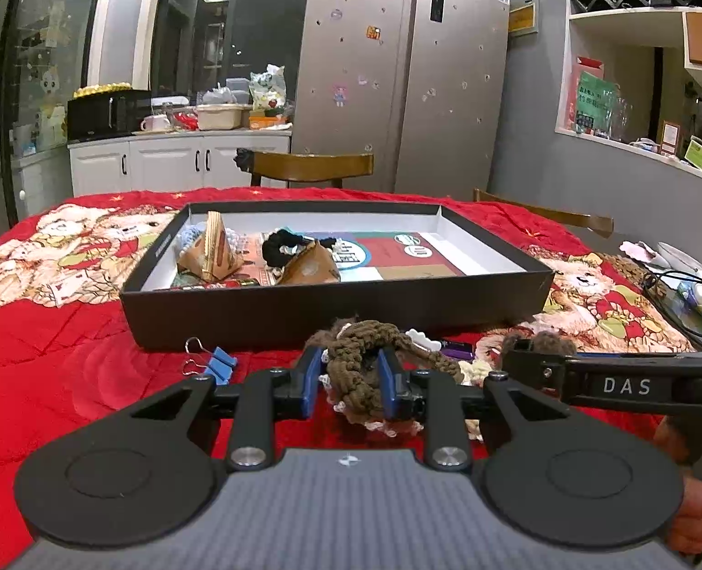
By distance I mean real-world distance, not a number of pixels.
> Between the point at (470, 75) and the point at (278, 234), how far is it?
55.6 in
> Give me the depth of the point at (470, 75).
48.7 in
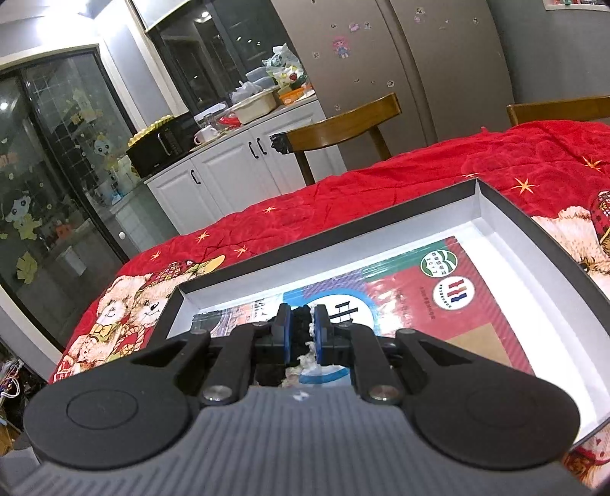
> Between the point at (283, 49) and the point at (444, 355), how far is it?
72.8 in
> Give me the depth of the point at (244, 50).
65.4 in
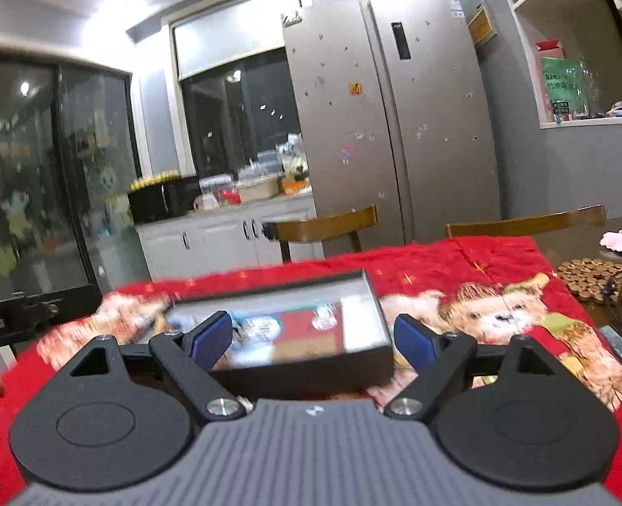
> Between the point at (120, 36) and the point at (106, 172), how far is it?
48.6 in
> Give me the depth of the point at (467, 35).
43.9 in
